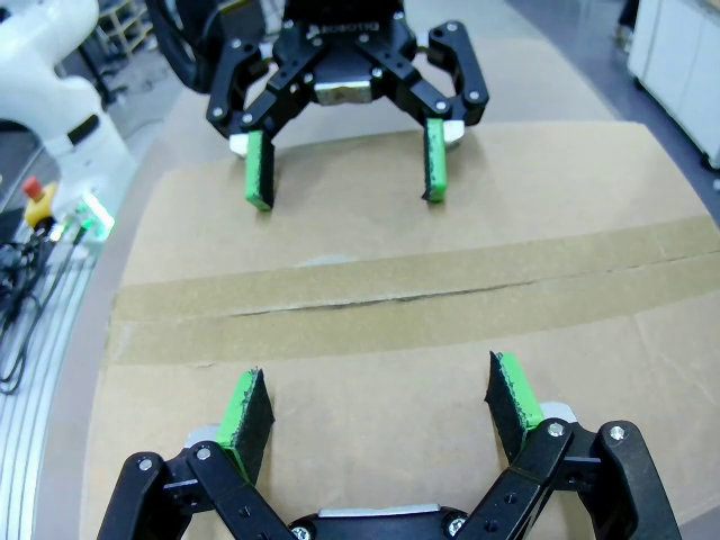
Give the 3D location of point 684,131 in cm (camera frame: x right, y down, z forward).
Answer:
(169.1, -77.4, 156.6)

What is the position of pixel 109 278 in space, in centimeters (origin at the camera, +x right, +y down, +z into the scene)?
(-24.6, -0.1, 35.2)

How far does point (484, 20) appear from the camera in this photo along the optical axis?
2411mm

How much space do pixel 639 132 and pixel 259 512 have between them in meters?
0.31

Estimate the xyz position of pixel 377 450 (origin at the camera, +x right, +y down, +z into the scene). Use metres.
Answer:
(0.006, 0.063, 0.143)

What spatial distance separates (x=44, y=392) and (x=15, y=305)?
0.673ft

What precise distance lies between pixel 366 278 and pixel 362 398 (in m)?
0.06

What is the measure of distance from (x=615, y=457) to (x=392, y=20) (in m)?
0.23

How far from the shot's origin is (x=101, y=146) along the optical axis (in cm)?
49.9

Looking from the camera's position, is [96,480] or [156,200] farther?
[156,200]

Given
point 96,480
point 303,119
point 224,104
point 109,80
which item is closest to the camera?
point 96,480

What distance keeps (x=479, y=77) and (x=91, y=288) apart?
1.251 ft

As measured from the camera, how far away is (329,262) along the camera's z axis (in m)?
0.20

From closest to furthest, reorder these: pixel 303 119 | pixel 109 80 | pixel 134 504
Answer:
pixel 134 504 < pixel 303 119 < pixel 109 80

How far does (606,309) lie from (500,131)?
0.14 m

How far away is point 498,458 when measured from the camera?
0.13 metres

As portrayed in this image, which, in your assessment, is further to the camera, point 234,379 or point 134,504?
point 234,379

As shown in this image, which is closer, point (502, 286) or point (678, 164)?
point (502, 286)

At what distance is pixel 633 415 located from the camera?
0.13m

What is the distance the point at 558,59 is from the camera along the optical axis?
518 mm

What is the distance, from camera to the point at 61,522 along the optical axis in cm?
21.4

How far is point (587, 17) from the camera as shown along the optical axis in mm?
2584

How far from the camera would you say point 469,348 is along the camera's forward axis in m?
0.16
